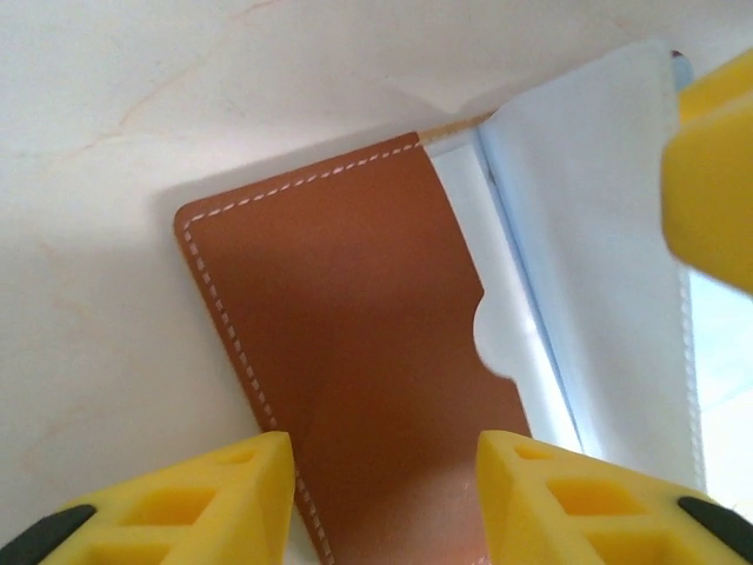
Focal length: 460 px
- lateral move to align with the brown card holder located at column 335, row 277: 1.1 centimeters left
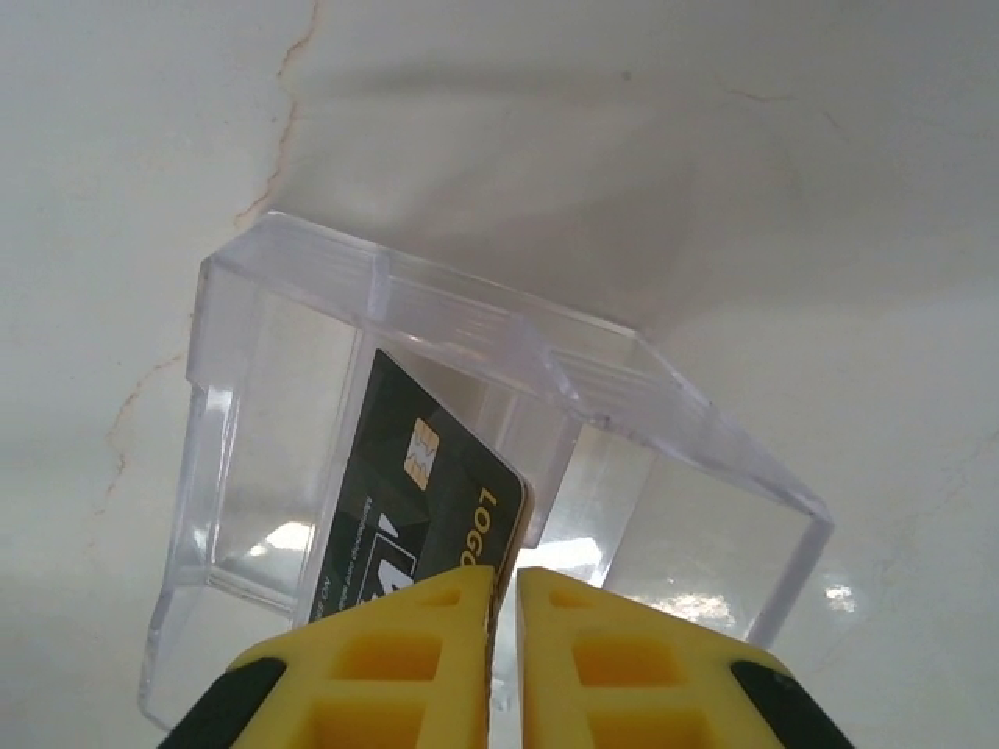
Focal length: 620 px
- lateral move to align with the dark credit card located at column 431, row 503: 1.3 centimeters left
